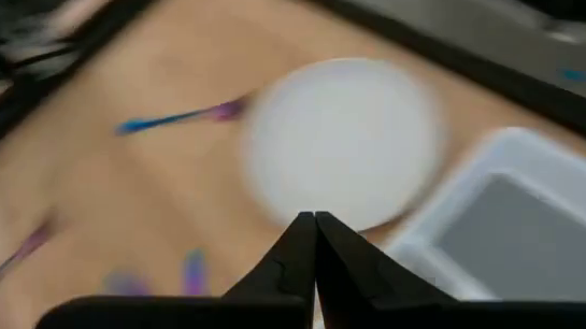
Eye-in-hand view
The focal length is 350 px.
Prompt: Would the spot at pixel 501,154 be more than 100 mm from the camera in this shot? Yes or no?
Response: Yes

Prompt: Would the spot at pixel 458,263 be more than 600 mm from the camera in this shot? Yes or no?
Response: No

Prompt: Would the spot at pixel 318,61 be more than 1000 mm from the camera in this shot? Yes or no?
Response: No

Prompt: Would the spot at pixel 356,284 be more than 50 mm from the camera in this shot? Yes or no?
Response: Yes

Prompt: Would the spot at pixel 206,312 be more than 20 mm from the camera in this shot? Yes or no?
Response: Yes

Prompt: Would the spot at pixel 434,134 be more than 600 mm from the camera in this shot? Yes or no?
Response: No

